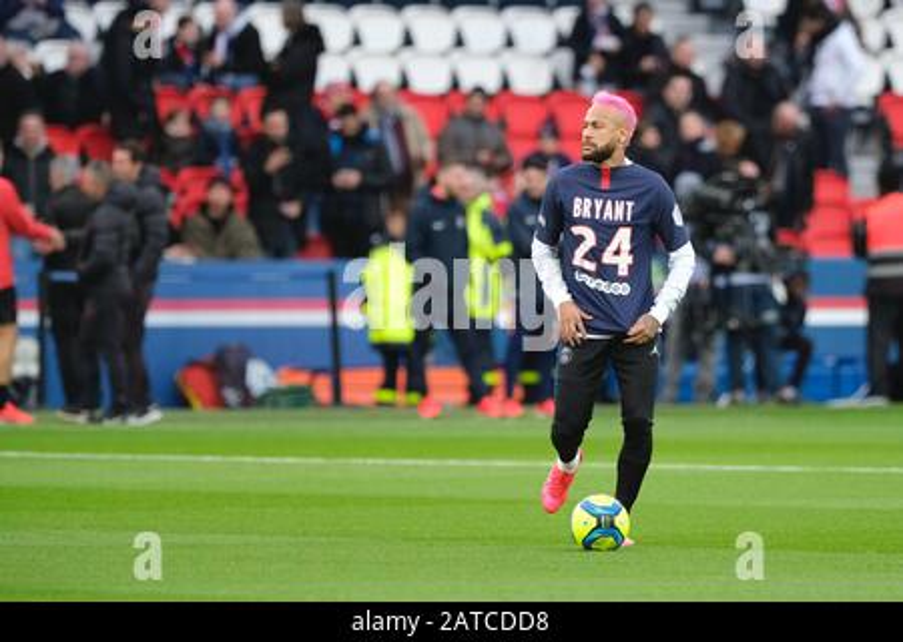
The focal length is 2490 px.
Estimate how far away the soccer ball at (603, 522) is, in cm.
1258.6
